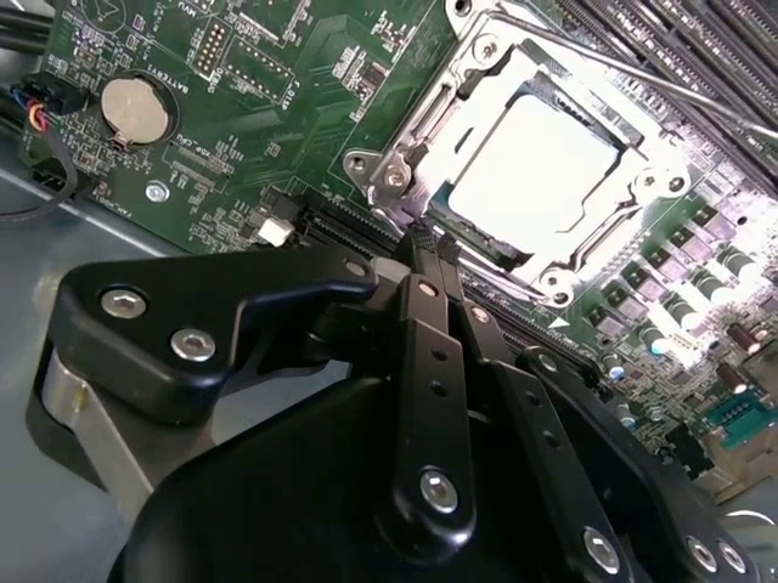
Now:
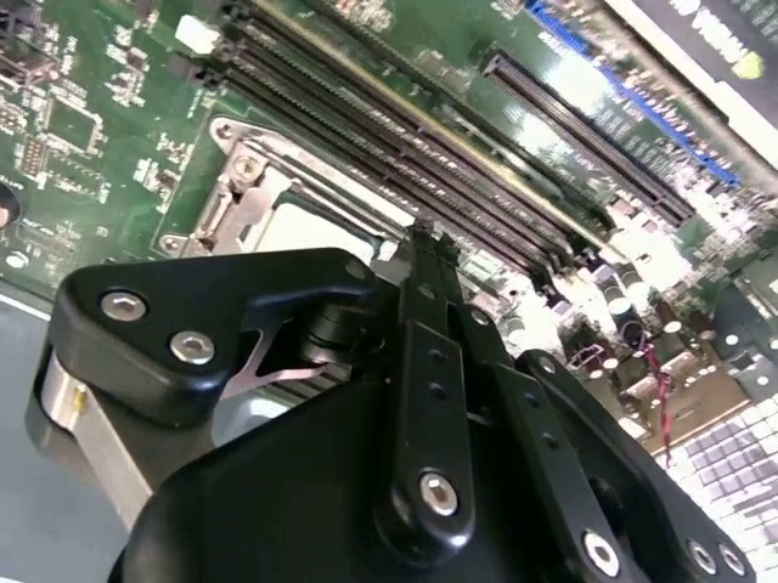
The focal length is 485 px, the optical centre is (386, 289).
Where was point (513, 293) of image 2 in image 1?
[742, 220]
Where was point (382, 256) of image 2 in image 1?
[621, 167]
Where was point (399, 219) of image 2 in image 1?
[640, 122]
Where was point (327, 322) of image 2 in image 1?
moved
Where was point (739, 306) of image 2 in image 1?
out of view
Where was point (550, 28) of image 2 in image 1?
out of view
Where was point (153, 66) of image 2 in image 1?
out of view
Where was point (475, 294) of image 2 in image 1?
[709, 219]
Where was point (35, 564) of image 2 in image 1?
out of view
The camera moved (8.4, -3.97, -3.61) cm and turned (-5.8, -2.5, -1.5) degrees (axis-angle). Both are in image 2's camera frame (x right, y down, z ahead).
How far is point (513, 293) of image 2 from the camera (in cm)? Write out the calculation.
In image 1: (742, 220)
Lens distortion: small
Corrected for the turn = (742, 220) rotated by (5.8, 2.5, 1.5) degrees = (786, 176)
Shift in x = 786 - 513 = 273 px
Pixels from centre = 786 - 386 = 400 px
Depth = (focal length · move right - pixels from centre · move ahead) / shift = (485 · 8.4 - 400 · (-3.61)) / 273 = (4074 - (-1444)) / 273 = 5518 / 273 = 20.2 cm
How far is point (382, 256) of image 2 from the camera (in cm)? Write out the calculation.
In image 1: (621, 167)
Lens distortion: small
Corrected for the turn = (621, 167) rotated by (5.8, 2.5, 1.5) degrees = (660, 117)
Shift in x = 660 - 382 = 278 px
Pixels from centre = 660 - 386 = 274 px
Depth = (focal length · move right - pixels from centre · move ahead) / shift = (485 · 8.4 - 274 · (-3.61)) / 278 = (4074 - (-989.14)) / 278 = 5063.14 / 278 = 18.2 cm
